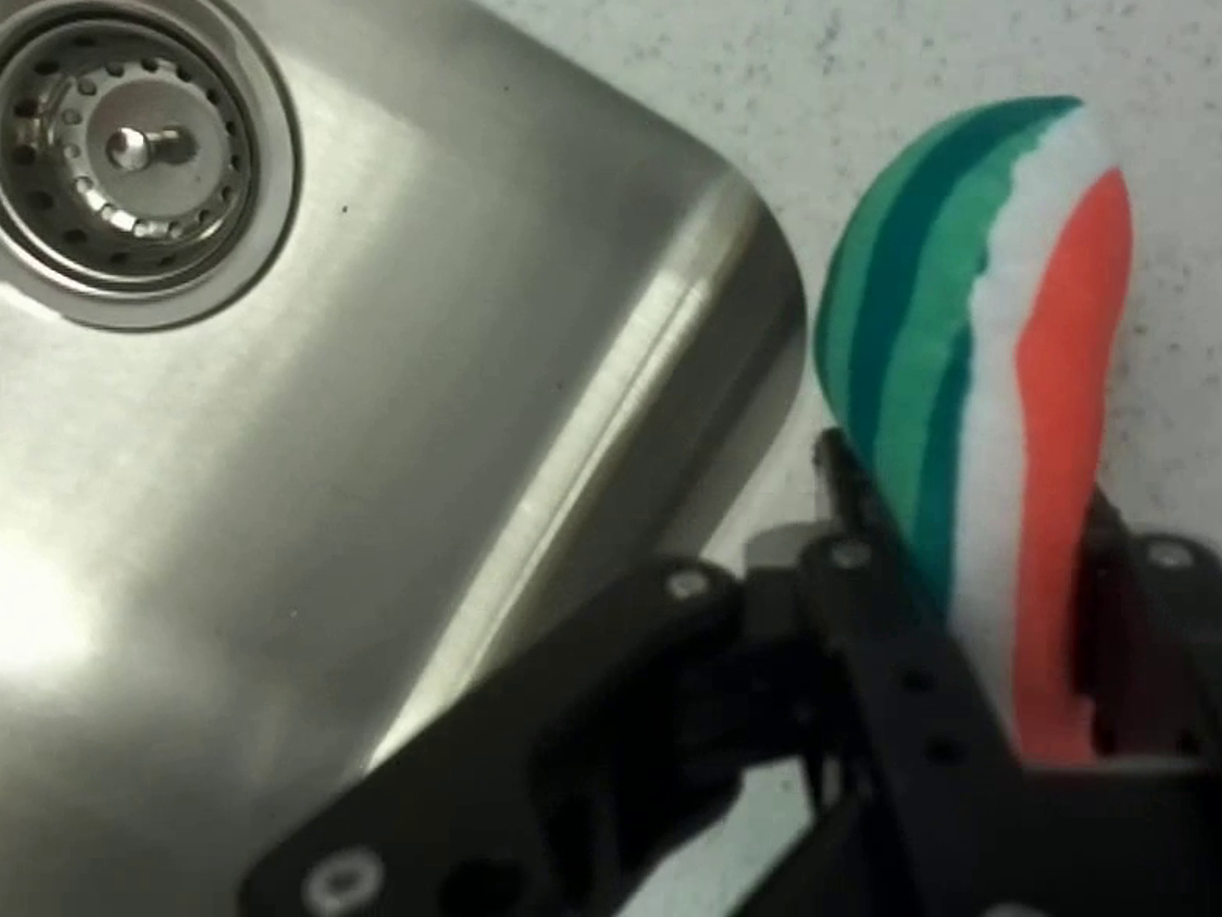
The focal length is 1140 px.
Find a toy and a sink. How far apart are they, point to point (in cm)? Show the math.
Toy: at (974, 344), depth ≈ 13.7 cm
Sink: at (473, 311), depth ≈ 36.8 cm
Offset across the image ≈ 11.3 cm
Depth offset = 36.8 − 13.7 = 23.1 cm
Straight-line distance = √(offset across the image² + depth offset²) = √(11.3² + 23.1²) = 25.7 cm
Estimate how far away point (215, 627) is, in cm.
38.7
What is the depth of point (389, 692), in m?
0.386
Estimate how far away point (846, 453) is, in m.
0.157
